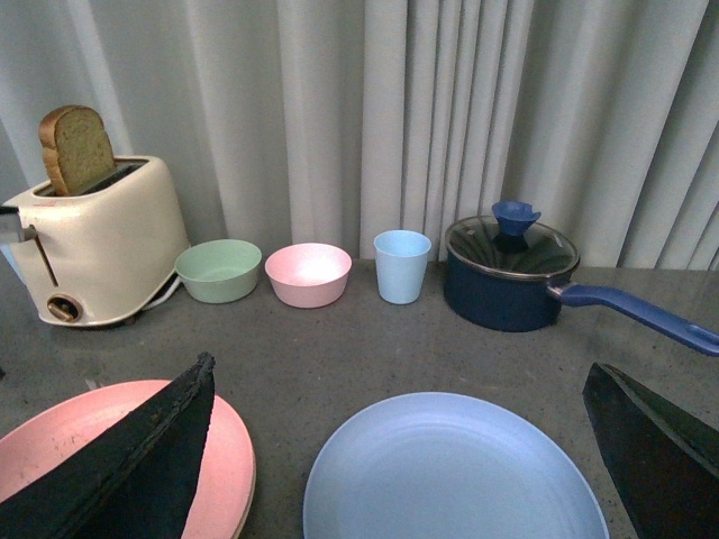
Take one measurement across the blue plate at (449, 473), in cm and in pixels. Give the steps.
Real span ≈ 21.2 cm
Edge pixels: (314, 465), (574, 465)
Apparent span = 574 - 314 = 260 px
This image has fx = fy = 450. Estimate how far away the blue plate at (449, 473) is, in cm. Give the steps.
Depth = focal length · real span / apparent span = 450 · 21.2 / 260 = 36.7 cm
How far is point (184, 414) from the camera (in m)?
0.085
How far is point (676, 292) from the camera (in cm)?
64.0
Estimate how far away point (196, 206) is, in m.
0.709
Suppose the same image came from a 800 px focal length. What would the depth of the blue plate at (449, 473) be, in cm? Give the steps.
Depth = focal length · real span / apparent span = 800 · 21.2 / 260 = 65.2 cm
